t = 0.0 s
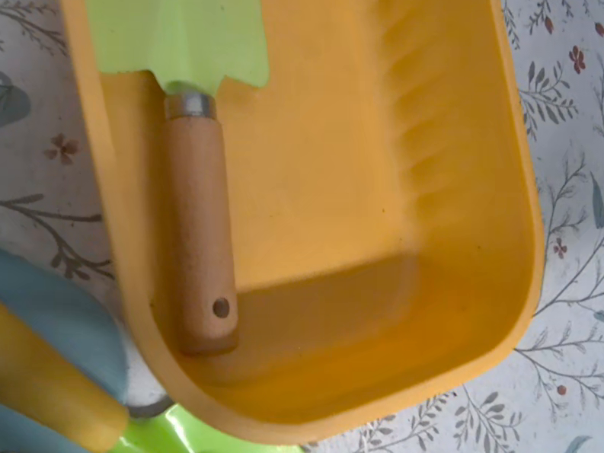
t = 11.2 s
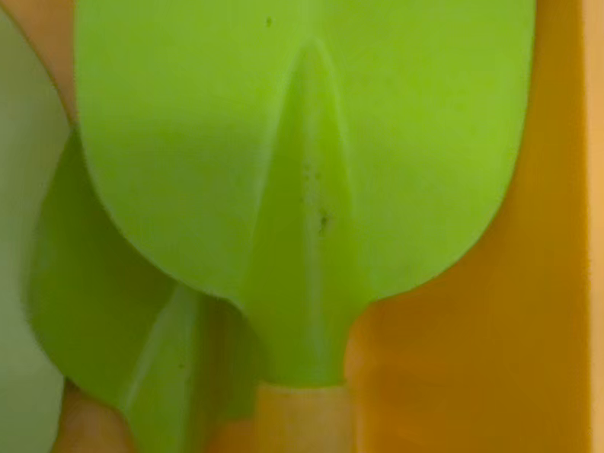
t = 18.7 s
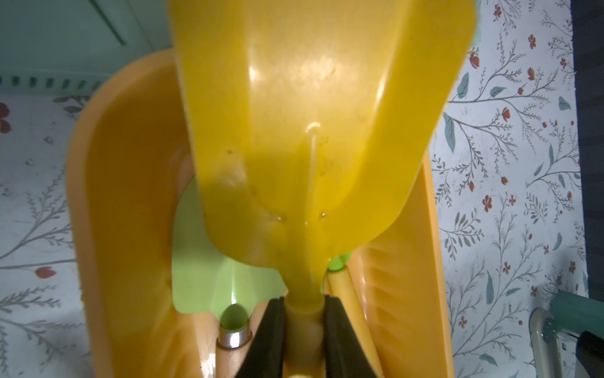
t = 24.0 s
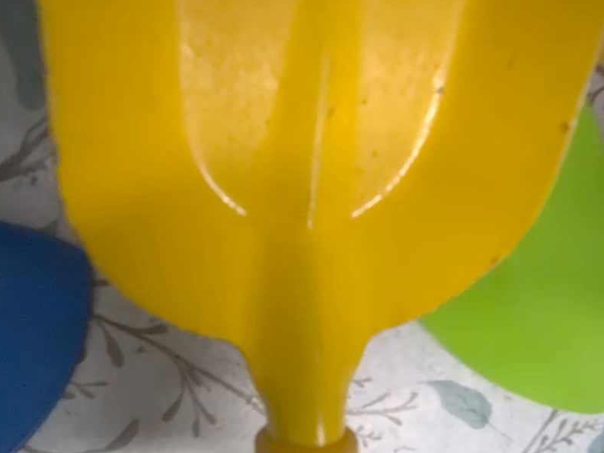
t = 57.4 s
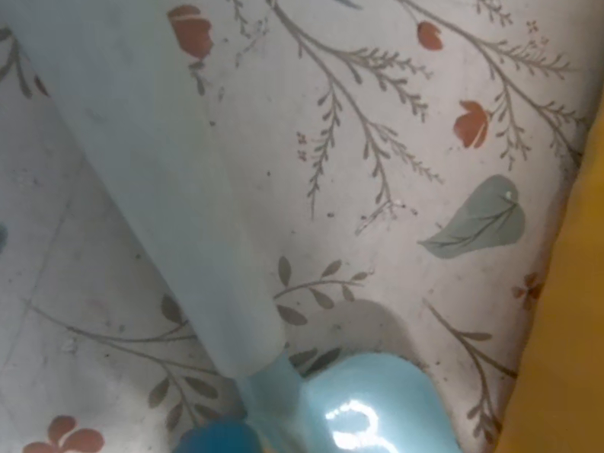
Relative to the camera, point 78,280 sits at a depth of 4 in.
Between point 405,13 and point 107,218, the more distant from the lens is point 405,13.
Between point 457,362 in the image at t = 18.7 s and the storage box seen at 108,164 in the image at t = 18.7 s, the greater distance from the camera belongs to point 457,362 in the image at t = 18.7 s.
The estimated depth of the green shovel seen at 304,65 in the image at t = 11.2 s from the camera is 3 in.
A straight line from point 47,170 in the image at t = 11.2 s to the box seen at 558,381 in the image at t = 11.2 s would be 4 in long.
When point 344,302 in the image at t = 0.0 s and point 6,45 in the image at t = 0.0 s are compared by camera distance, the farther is point 344,302 in the image at t = 0.0 s.
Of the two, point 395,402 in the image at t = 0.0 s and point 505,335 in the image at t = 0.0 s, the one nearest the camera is point 395,402 in the image at t = 0.0 s.
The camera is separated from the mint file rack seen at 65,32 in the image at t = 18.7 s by 3 in.
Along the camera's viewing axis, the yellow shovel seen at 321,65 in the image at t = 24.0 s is 3 in out.
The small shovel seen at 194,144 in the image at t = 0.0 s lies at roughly 7 in from the camera.
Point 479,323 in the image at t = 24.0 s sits 5 in from the camera.
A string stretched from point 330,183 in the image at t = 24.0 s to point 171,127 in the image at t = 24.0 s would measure 1 in.
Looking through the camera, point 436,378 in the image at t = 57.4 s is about 6 in away.
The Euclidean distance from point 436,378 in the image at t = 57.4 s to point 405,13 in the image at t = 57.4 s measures 4 in.
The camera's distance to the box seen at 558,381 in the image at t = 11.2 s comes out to 3 in.
